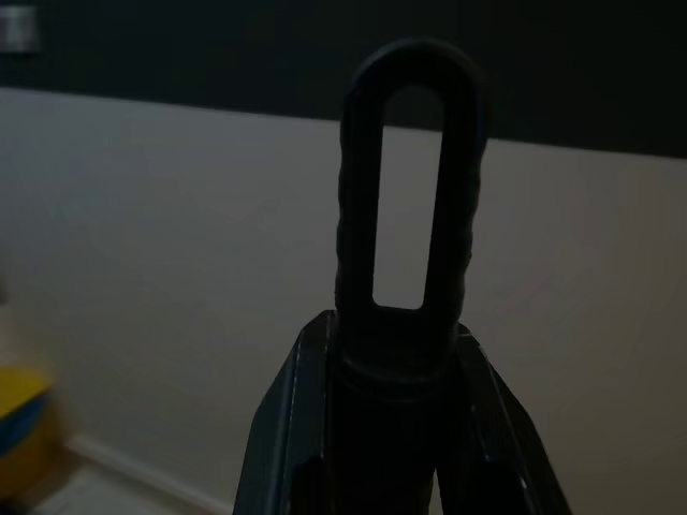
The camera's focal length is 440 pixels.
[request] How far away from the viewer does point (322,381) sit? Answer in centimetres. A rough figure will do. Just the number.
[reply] 7
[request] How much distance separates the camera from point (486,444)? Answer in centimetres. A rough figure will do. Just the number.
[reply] 7
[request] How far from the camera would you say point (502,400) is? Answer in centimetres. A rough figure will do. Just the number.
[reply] 7
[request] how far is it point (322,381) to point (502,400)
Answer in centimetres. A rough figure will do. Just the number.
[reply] 3
